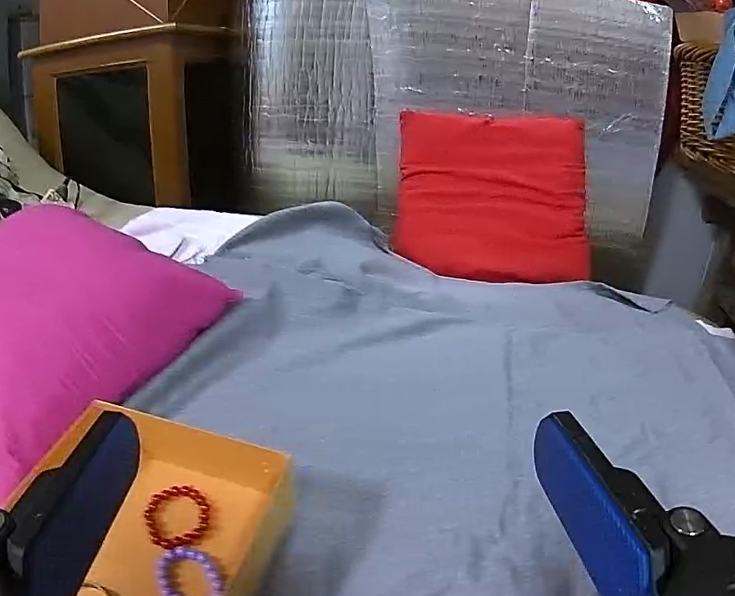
Prompt: From the camera's point of view, is point column 485, row 348 or point column 90, row 324 farther away? Answer in JSON.
Response: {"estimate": "point column 485, row 348"}

Prompt: What is the distance between the camera and point column 483, row 41 in metres? Answer in JSON.
Response: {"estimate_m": 0.969}

Prompt: At what distance from the camera does point column 353, row 197 appear in metres? Answer in JSON.
Response: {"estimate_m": 1.189}

Prompt: Which one is more in the foreground, point column 475, row 146 or point column 430, row 388? Answer in JSON.
Response: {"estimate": "point column 430, row 388"}

Prompt: Could you check if point column 70, row 161 is closer to the camera than 0.5 m? Answer in JSON.
Response: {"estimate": false}

